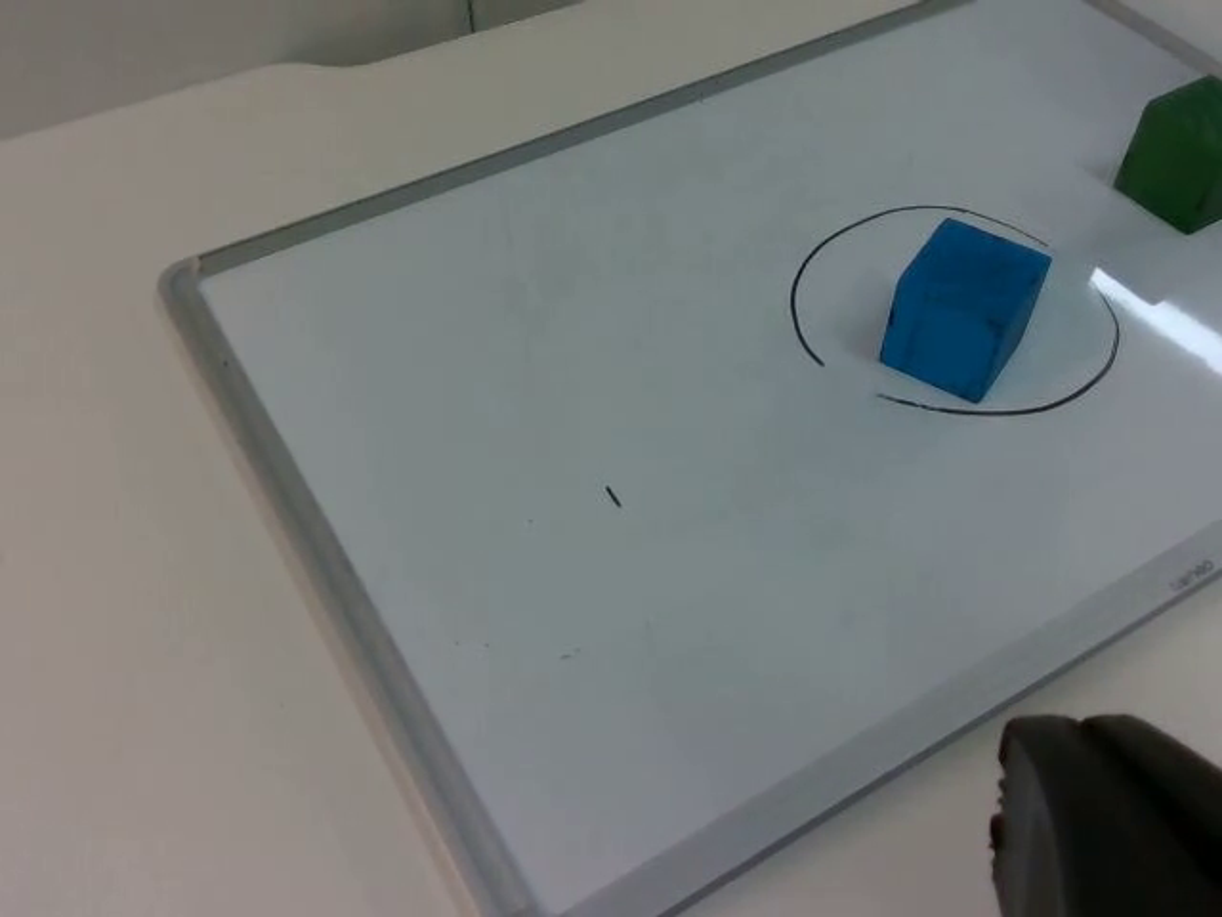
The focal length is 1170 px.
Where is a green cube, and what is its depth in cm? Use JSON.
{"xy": [1175, 155], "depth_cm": 57.2}
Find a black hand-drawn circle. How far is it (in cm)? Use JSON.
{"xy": [802, 308], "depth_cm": 55.7}
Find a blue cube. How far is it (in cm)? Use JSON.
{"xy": [965, 308], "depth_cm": 48.5}
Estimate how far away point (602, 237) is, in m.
0.593
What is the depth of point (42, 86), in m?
0.665
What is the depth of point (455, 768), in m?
0.410
